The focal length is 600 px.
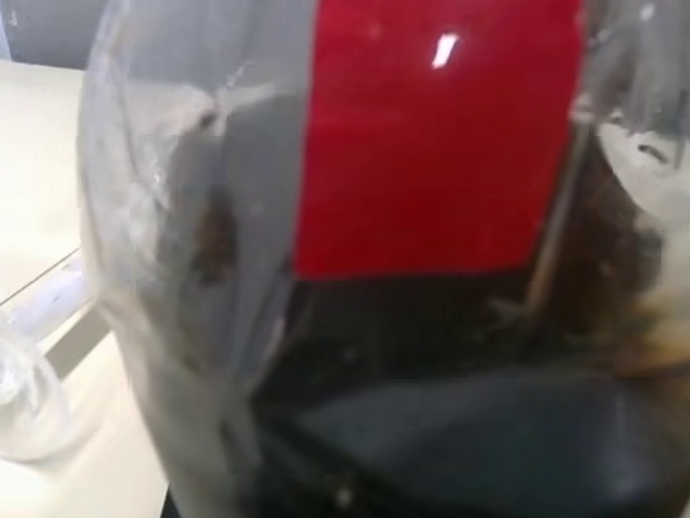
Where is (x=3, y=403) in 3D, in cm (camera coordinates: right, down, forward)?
(-11.9, 5.1, 20.2)

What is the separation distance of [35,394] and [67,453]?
0.92 inches

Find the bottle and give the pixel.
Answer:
[444,259]

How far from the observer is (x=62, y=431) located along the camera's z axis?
20.8 centimetres

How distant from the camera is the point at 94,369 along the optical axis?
0.763ft

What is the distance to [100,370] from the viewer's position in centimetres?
22.7

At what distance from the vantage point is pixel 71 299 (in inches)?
9.68

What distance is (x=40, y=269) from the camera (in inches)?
12.00

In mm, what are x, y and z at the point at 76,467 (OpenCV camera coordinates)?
(-91, 71, 197)

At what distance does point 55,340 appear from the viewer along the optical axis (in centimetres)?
24.5

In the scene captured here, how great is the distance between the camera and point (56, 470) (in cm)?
19.6

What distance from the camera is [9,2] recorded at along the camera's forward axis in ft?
2.168
